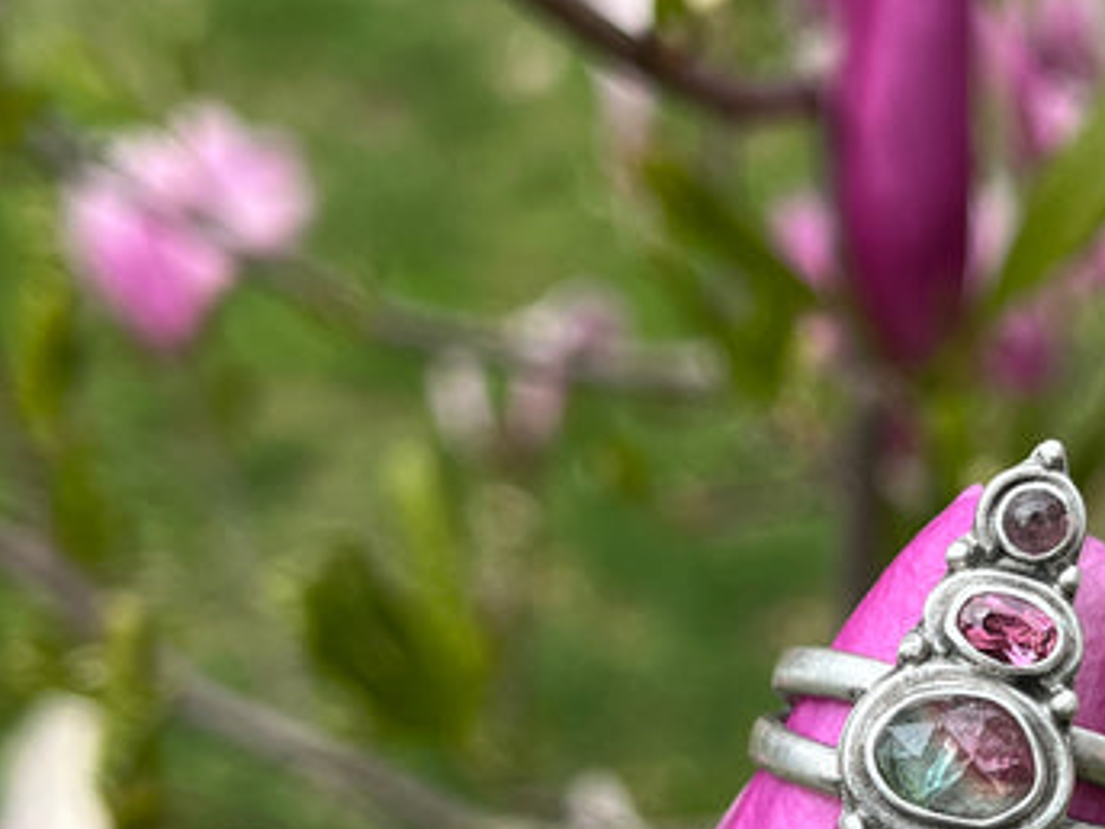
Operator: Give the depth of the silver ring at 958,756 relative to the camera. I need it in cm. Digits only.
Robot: 18.8
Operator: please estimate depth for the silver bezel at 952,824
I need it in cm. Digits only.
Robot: 18.8
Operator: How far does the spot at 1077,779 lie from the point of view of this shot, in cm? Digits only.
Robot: 19.2
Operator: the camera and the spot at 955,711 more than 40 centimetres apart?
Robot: No.
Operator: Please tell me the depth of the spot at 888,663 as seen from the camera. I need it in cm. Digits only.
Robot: 19.2
